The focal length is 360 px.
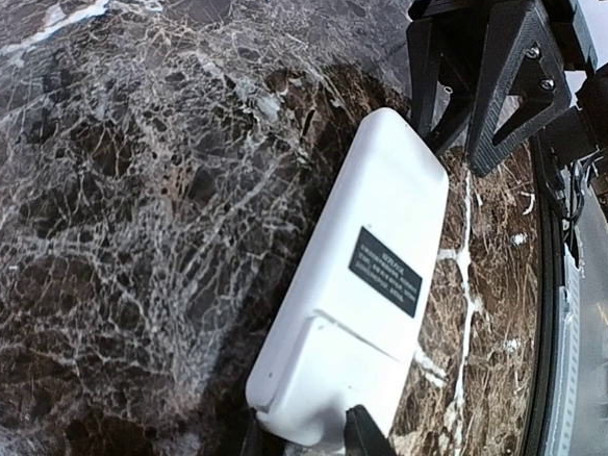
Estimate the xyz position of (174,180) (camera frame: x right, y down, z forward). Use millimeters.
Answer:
(-41, -15, 107)

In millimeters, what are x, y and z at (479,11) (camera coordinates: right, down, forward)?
(86, -106, 139)

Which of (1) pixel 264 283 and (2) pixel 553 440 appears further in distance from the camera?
(2) pixel 553 440

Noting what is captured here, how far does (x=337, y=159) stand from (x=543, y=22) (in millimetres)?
117

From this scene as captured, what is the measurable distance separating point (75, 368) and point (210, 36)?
0.435 ft

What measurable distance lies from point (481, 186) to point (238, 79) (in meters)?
0.180

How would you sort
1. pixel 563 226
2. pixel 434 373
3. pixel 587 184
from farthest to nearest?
pixel 587 184, pixel 563 226, pixel 434 373

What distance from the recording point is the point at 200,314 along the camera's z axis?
0.100 meters

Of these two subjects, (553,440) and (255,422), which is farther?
(553,440)

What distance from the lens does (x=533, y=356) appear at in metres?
0.215

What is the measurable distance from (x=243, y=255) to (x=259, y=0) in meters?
0.135

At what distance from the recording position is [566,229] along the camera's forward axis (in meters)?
0.348

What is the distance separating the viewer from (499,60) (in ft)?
0.406

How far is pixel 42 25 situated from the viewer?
9.1cm

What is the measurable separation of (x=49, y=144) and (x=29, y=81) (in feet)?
0.085

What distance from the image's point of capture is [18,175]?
79 millimetres

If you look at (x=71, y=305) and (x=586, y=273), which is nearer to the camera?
(x=71, y=305)

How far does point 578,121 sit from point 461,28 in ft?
0.941

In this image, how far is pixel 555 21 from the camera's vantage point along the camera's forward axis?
125mm

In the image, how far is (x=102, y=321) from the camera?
8.3 centimetres

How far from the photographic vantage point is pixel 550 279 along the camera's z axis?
271mm

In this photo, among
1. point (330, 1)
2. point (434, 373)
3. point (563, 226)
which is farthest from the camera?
point (563, 226)

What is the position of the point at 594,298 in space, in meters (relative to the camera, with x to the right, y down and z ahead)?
(0.400, 0.094, 0.371)
